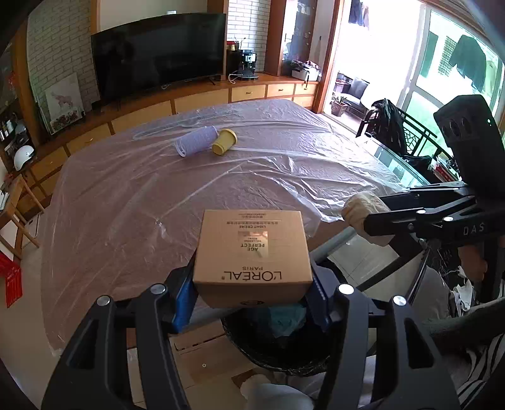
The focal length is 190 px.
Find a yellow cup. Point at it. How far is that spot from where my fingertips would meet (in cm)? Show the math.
Where the fingertips would meet: pixel (249, 256), depth ≈ 13.1 cm
Yellow cup: pixel (224, 145), depth ≈ 31.8 cm
Forward = object depth - fingertip depth = 31.8 - 13.1 = 18.7 cm
Right of the fingertips ≈ -4.4 cm
Down from the fingertips ≈ -13.8 cm
Straight-line distance = √(forward² + right² + down²) = √(18.7² + (-4.4)² + (-13.8)²) = 23.7 cm
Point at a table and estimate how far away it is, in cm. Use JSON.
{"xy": [173, 194], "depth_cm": 26.1}
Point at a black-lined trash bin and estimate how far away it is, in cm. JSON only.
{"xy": [278, 340], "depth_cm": 31.1}
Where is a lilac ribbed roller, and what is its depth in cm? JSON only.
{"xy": [196, 143], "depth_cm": 30.6}
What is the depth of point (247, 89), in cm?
177.0
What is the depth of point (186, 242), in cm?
21.6
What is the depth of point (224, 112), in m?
0.454
